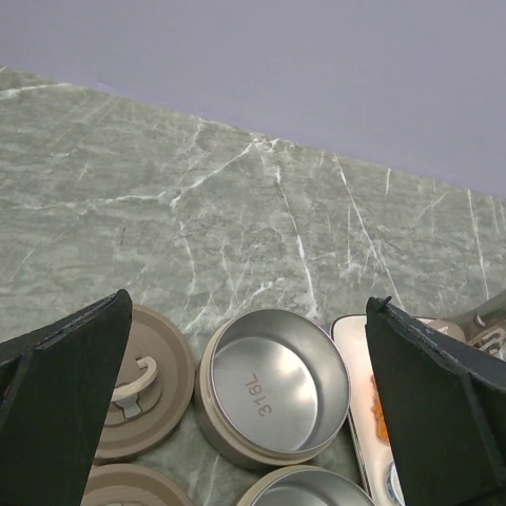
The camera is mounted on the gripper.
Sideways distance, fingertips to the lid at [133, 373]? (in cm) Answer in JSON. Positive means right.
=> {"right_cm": -8.9}
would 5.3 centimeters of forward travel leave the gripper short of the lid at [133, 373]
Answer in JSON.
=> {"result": false}
